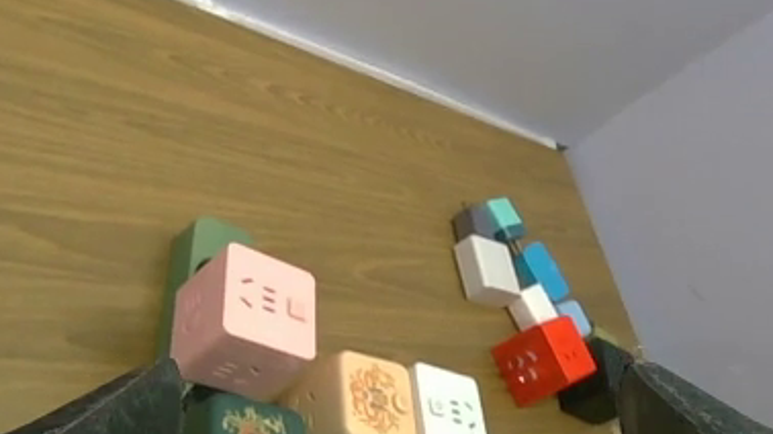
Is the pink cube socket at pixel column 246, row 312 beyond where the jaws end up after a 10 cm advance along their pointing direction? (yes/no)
yes
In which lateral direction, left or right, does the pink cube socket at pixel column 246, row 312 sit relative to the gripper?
It's left for the pink cube socket at pixel column 246, row 312.
